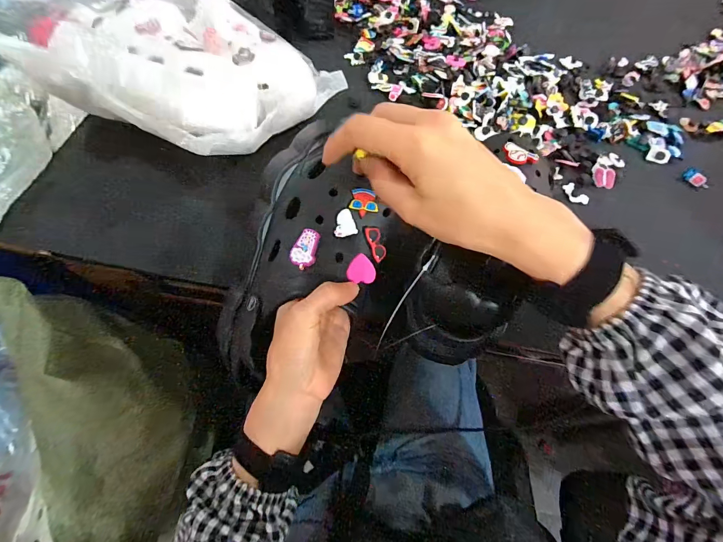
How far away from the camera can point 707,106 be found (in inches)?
21.10

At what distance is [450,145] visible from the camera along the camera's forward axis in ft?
0.66

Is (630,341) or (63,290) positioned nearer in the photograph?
(630,341)

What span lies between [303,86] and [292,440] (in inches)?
16.55

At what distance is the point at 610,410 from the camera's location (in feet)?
0.68

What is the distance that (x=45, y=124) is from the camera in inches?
23.04

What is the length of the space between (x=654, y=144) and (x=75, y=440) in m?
0.83

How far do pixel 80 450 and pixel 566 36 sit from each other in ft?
3.60

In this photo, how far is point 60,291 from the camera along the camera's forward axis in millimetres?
426

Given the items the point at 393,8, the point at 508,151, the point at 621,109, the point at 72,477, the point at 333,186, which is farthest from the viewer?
the point at 393,8

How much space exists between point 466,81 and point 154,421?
642 millimetres

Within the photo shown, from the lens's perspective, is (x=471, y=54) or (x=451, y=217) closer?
(x=451, y=217)

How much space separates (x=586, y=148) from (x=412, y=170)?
1.364 ft

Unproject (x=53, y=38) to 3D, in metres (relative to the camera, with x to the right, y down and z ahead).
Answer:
(-0.356, -0.269, 0.409)

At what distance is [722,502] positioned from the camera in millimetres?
181

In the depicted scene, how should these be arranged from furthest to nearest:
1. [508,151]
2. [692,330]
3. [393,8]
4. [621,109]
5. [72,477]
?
[393,8], [621,109], [72,477], [508,151], [692,330]

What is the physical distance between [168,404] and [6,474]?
8.37 inches

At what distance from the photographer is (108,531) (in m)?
0.43

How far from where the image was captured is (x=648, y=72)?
1.881 ft

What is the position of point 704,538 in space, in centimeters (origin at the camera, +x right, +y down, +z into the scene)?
(20.0, 15.6, 20.6)

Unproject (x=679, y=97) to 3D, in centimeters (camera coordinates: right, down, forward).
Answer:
(48.7, -26.6, 54.2)

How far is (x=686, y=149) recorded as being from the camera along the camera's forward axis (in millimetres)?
483

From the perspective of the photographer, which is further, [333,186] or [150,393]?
[150,393]
